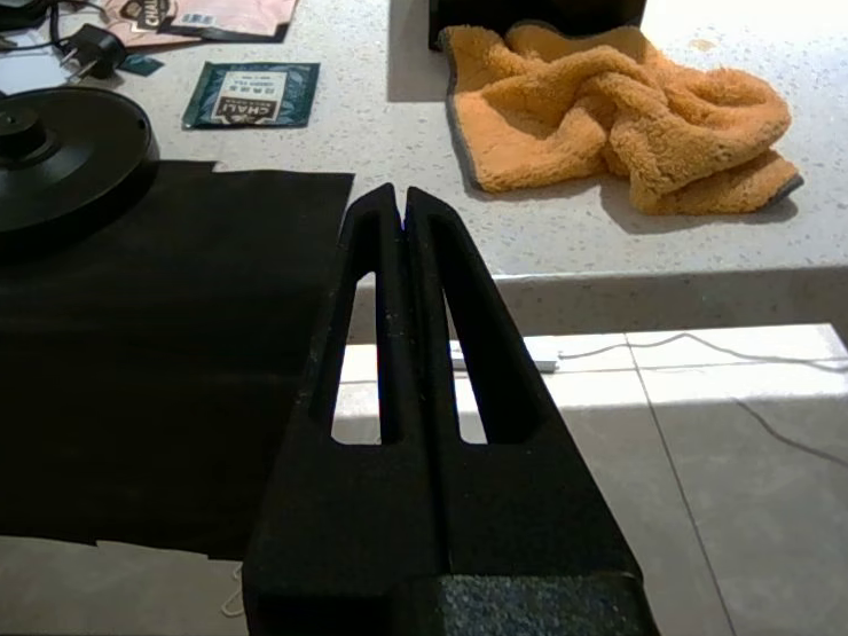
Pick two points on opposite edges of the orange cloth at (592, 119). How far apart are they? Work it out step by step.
Real span ≈ 16.3 cm
Edges: (453, 116), (789, 124)
Apparent span = √((789 - 453)² + (124 - 116)²) = 336 px
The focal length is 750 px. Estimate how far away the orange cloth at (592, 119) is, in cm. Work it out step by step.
Distance = focal length × real span / apparent span = 750 × 16.3 / 336 = 36.4 cm
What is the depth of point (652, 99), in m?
0.350
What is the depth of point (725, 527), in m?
1.107
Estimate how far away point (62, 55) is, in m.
0.495
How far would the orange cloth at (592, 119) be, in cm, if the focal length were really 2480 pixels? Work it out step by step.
Distance = focal length × real span / apparent span = 2480 × 16.3 / 336 = 120.3 cm
